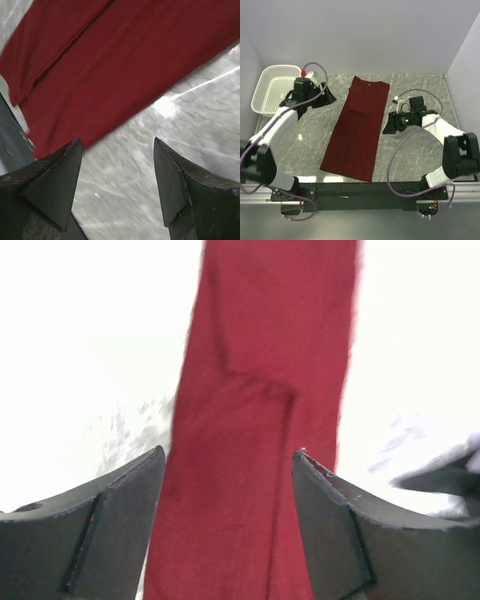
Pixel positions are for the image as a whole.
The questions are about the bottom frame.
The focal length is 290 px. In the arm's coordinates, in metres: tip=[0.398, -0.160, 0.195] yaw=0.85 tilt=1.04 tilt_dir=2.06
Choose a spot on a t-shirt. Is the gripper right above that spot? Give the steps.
T-shirt: pixel (262, 352)
Going straight down, the gripper lands at: (147, 446)
Gap right in the image ≈ 0.130 m
Gap up in the image ≈ 0.113 m
Image right, in the arm's axes = (cos(yaw), sin(yaw)) = (cos(0.85), sin(0.85)) = (0.660, 0.751)
Image up, in the arm's axes = (-sin(yaw), cos(yaw)) = (-0.751, 0.660)
Move = gap right × image right + gap up × image up = 0.130 × (0.660, 0.751) + 0.113 × (-0.751, 0.660) = (0.001, 0.172) m
Goal = tip + move = (0.398, -0.160) + (0.001, 0.172) = (0.399, 0.012) m
Length of the move = √(0.001² + 0.172²) = 0.172 m
Lined up (within 0.02 m)? 0.172 ≥ 0.02, so no
